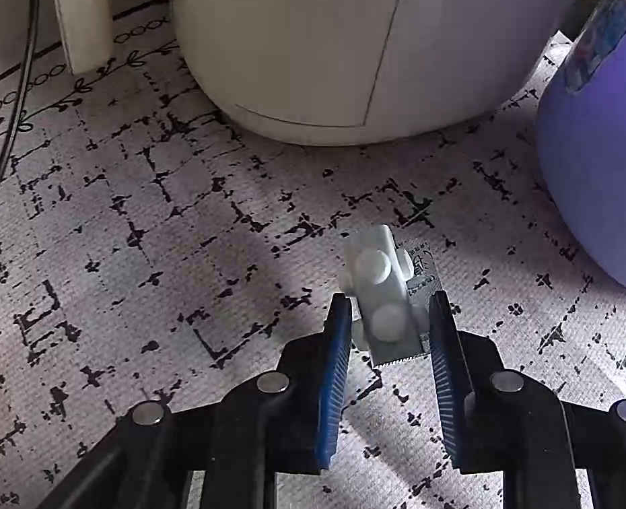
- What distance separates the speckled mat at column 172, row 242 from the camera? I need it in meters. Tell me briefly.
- I'd say 0.164 m.
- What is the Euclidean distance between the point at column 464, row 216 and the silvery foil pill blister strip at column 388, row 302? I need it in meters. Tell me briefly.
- I'd say 0.082 m.
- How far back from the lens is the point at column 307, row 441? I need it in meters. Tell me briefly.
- Somewhere near 0.074 m.
